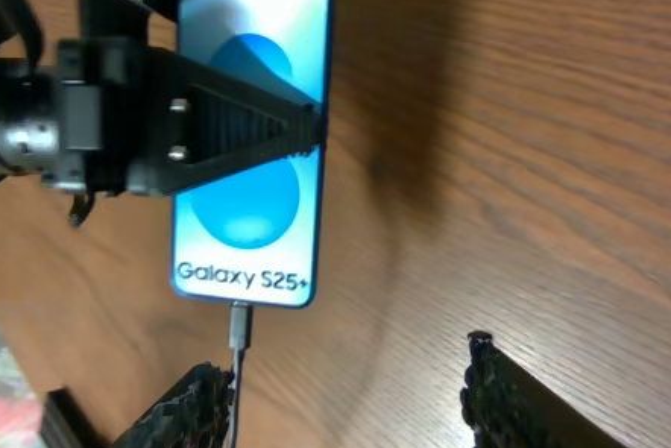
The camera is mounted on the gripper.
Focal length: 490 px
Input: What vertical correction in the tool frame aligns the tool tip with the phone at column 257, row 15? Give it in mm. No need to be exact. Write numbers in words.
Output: up by sixty-one millimetres
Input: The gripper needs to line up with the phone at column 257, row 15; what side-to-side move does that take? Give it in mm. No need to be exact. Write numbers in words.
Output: left by thirty-four millimetres
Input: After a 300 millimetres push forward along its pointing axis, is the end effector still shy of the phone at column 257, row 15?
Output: no
